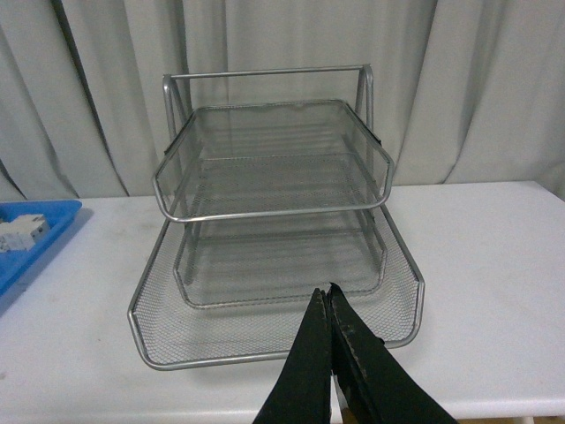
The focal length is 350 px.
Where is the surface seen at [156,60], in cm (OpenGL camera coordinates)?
(-20.9, 25.8, -57.9)

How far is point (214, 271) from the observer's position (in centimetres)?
54.6

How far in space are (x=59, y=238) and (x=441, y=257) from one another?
0.669 metres

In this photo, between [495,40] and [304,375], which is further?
[495,40]

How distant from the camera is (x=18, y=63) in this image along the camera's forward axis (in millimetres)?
588

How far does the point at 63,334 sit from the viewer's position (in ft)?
1.490

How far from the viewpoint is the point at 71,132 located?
0.663 m

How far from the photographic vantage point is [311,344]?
0.242 feet

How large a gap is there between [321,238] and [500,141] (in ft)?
1.326

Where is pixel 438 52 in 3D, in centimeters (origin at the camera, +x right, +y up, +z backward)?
(26.1, 27.5, -58.5)

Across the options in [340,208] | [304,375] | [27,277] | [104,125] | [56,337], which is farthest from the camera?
[104,125]

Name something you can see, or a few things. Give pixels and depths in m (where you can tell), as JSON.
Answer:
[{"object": "white table", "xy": [494, 292], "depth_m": 0.485}, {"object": "blue tray", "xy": [53, 222], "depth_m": 0.668}, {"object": "rack", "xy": [274, 215]}, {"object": "pale curtain", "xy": [266, 36], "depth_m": 0.583}, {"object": "white terminal block", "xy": [19, 231], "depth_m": 0.592}]

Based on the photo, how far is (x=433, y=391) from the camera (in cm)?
36.8

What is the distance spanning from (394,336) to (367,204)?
13.5 cm

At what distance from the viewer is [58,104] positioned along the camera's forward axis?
631 mm

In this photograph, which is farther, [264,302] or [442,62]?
[442,62]

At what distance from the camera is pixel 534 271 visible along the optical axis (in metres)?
0.518

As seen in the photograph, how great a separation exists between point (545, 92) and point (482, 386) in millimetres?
534
